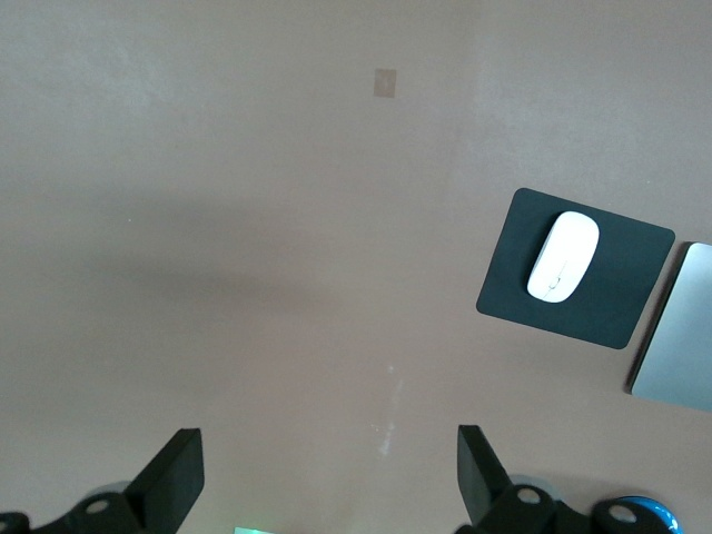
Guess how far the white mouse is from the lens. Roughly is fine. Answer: Approximately 20 inches.
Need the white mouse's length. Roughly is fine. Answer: I'd put the white mouse at 4 inches.
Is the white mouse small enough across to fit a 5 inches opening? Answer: yep
